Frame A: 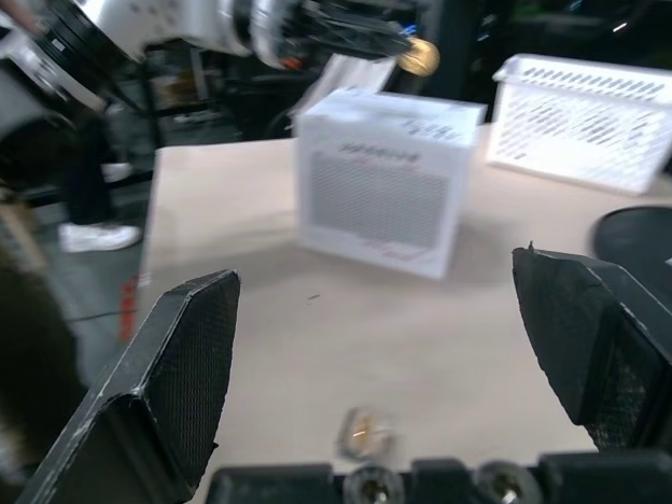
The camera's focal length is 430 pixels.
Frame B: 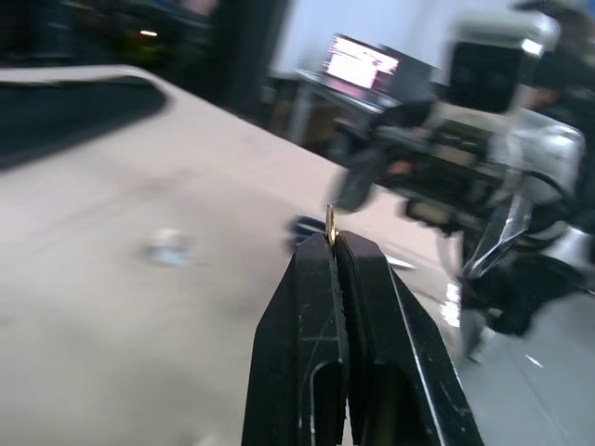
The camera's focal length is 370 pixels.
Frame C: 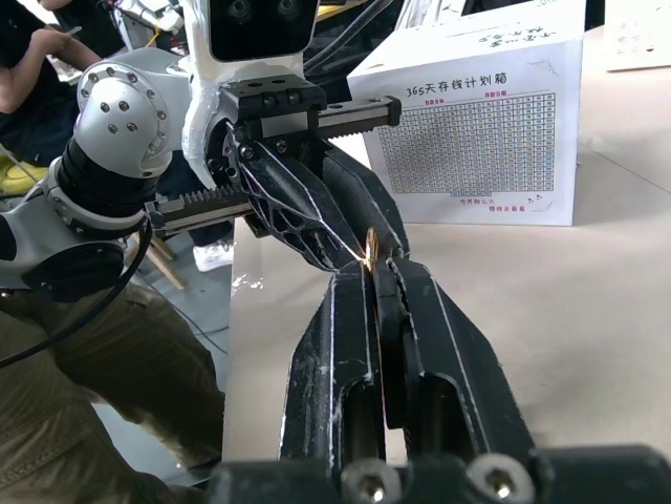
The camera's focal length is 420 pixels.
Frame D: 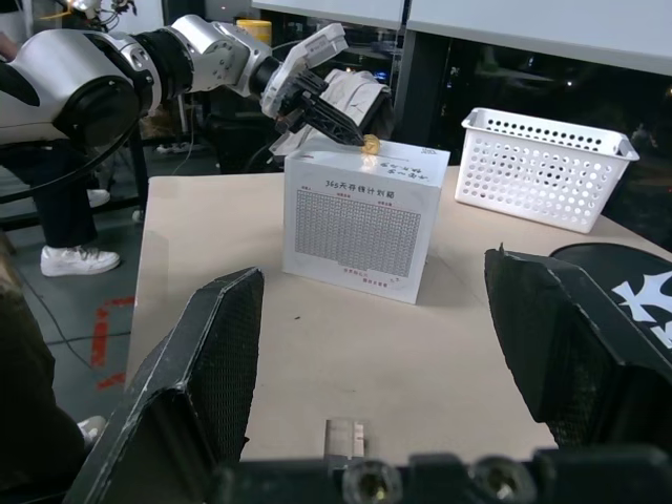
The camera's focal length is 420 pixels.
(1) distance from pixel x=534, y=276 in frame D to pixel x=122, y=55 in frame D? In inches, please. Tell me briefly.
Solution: Roughly 14.1 inches.
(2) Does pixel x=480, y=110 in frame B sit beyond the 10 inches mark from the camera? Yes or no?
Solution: no
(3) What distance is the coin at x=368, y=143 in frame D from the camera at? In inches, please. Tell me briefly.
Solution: Roughly 18.1 inches from the viewpoint.
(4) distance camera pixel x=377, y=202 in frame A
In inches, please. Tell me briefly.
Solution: Somewhere near 15.7 inches.
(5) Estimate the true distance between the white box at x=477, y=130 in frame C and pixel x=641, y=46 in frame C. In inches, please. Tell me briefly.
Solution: roughly 12.6 inches
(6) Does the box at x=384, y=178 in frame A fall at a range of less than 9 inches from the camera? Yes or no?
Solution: no
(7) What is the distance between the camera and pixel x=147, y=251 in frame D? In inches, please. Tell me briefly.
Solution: Approximately 19.9 inches.
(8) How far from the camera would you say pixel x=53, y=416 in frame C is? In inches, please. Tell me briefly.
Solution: It's 17.6 inches away.
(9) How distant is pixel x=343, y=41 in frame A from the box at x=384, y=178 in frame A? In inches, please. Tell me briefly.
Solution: About 4.9 inches, straight-line.
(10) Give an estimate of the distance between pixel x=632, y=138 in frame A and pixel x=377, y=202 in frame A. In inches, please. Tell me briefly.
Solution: ~14.3 inches
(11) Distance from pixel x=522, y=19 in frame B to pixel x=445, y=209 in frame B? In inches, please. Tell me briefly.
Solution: Best guess: 3.8 inches.
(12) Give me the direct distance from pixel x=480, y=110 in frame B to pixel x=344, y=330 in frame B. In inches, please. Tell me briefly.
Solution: About 7.2 inches, straight-line.
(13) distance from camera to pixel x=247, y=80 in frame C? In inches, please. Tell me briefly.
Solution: 6.4 inches from the camera.
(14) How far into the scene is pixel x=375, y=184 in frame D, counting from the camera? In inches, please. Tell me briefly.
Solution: It's roughly 16.1 inches from the lens.
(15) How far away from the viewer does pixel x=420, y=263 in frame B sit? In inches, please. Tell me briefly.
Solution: I'd estimate 19.4 inches.
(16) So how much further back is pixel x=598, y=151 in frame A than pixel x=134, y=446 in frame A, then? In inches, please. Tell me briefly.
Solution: Pixel x=598, y=151 in frame A is farther by 19.3 inches.
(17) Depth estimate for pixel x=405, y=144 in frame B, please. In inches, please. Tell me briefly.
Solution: Its depth is about 8.0 inches.
